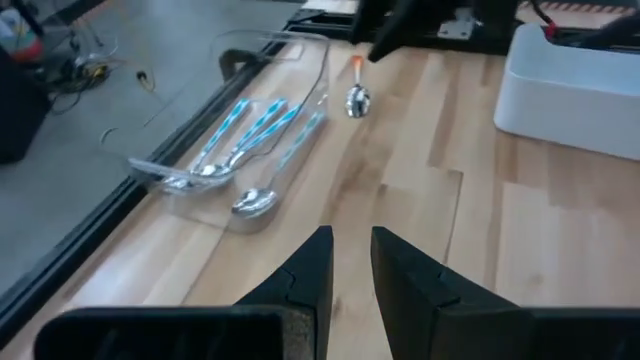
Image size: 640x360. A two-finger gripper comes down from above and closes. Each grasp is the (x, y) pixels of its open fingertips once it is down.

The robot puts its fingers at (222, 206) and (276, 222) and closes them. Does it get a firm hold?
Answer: Yes

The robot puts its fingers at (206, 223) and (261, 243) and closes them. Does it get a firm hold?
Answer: No

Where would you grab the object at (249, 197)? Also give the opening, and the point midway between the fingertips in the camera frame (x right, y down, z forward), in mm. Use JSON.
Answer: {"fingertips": [[252, 183], [255, 226]], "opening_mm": 65, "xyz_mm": [-80, 24, 376]}

